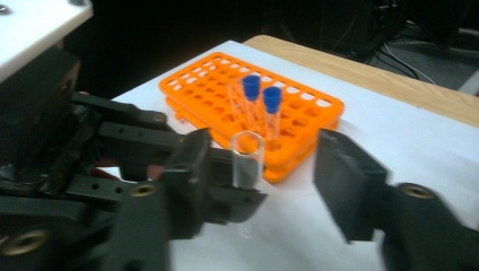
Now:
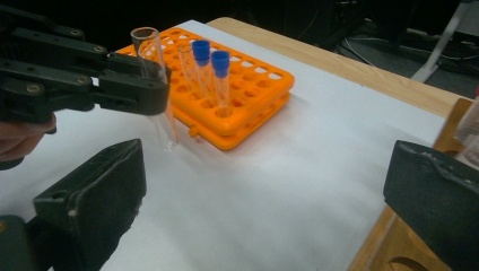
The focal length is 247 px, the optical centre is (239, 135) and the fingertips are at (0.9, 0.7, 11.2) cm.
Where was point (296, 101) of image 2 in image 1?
[345, 126]
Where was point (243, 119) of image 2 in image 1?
[293, 152]
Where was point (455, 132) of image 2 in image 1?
out of view
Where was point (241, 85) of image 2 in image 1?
[288, 113]
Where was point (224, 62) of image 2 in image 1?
[276, 99]
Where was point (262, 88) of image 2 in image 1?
[311, 117]
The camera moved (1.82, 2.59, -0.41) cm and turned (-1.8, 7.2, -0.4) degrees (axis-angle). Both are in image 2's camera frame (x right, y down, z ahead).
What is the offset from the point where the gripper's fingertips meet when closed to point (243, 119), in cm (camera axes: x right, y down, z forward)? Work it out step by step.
Same point in image 1: (293, 152)
Lens distortion: small
Corrected for the turn = (293, 152) rotated by (1.8, -7.2, 0.4) degrees = (261, 144)
Parallax in y = 144 - 119 = 25 px
Pixels from centre = 144 - 135 = 9 px
Depth = (focal length * move down - pixels from centre * move ahead) / parallax = (247 * 2.59 - 9 * (-0.41)) / 25 = (639.73 - (-3.69)) / 25 = 643.42 / 25 = 25.7 cm
Right of the camera = (x - centre x) * depth / focal length = (243 - 239) * 25.7 / 247 = 0.4 cm
Down from the camera = (y - centre y) * depth / focal length = (119 - 135) * 25.7 / 247 = -1.7 cm
From the fingertips = (right, down, depth) - fingertips = (0.4, -1.7, 25.7) - (0.9, 0.7, 11.2) = (-0.5, -2.4, 14.5) cm
Between the fingers? no
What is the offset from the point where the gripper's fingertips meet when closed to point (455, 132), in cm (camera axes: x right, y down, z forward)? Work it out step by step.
Same point in image 1: out of view, so can't triangulate
Depth: about 17.0 cm
Right of the camera: about 15.1 cm
Down from the camera: about -0.2 cm
From the fingertips = (right, down, depth) - fingertips = (15.1, -0.2, 17.0) - (0.9, 0.7, 11.2) = (14.2, -0.9, 5.8) cm
Between the fingers? no
